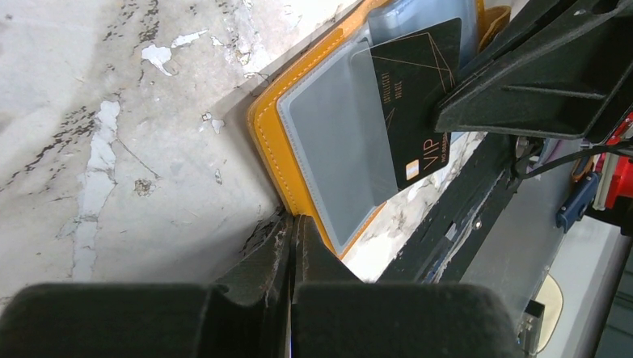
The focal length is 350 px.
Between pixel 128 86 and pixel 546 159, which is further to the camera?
pixel 546 159

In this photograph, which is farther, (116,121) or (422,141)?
(422,141)

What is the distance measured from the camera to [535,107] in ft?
0.59

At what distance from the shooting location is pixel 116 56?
9.1 centimetres

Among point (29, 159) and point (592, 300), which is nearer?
point (29, 159)

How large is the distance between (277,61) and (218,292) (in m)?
0.11

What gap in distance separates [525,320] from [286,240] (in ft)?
2.43

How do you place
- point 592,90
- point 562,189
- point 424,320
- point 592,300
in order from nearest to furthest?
point 424,320 < point 592,90 < point 562,189 < point 592,300

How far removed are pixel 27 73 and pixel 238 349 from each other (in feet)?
0.26

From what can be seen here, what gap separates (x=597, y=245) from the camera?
225.6 cm

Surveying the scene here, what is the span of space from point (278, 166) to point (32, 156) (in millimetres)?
72

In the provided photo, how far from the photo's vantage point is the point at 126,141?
98 mm

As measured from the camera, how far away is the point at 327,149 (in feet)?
0.48

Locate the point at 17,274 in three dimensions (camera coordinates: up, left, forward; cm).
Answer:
(-2.4, 7.6, 8.7)

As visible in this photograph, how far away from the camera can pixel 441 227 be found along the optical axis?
279 millimetres

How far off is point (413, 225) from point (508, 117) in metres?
0.10

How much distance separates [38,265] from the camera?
90 mm

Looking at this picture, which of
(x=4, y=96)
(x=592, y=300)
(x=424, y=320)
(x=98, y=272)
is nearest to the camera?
(x=424, y=320)

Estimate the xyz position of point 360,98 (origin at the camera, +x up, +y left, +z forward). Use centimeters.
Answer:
(3.5, -1.9, 15.2)

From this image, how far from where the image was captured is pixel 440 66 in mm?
161

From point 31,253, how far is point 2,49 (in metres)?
0.05

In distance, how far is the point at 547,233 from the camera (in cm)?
63.1

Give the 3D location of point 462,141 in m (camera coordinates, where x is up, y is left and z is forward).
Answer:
(0.029, -0.110, 0.265)
